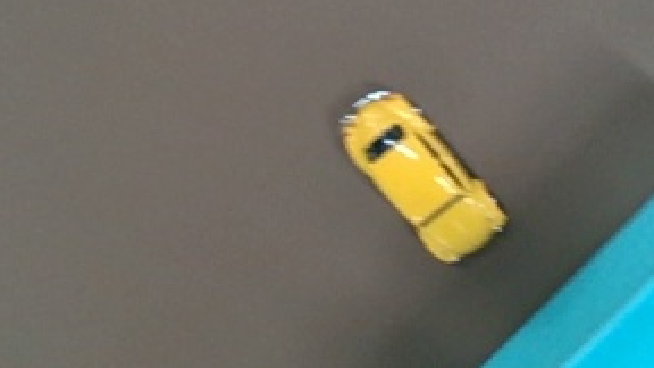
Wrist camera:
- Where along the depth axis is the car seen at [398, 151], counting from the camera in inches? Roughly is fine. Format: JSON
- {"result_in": 19}
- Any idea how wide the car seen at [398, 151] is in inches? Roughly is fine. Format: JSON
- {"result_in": 2}
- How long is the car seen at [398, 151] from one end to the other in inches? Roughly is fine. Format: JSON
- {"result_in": 4}
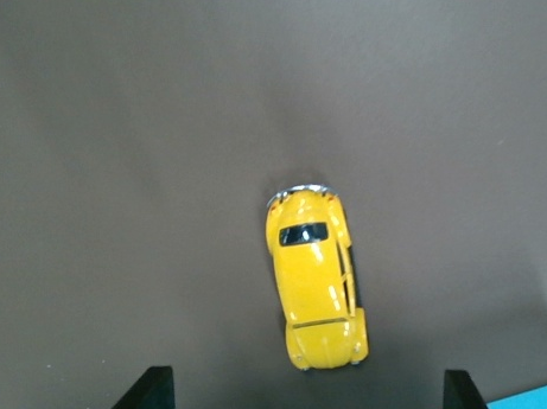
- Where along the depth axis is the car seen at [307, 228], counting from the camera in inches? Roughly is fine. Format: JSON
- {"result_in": 10}
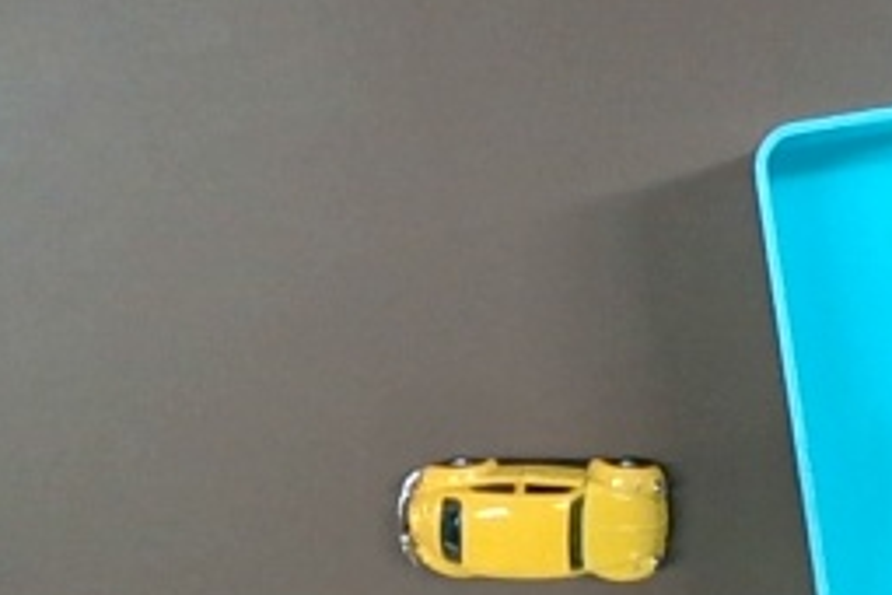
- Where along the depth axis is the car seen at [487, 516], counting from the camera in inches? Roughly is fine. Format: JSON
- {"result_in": 21}
